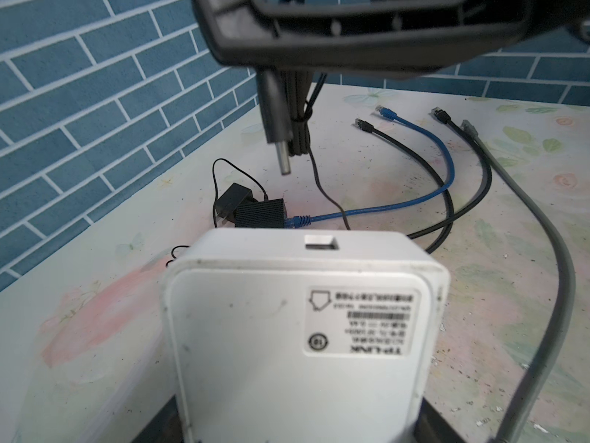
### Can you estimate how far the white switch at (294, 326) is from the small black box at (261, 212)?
approx. 28.7 cm

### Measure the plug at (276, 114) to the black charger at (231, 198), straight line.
approx. 31.2 cm

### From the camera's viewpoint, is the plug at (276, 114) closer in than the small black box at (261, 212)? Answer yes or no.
yes

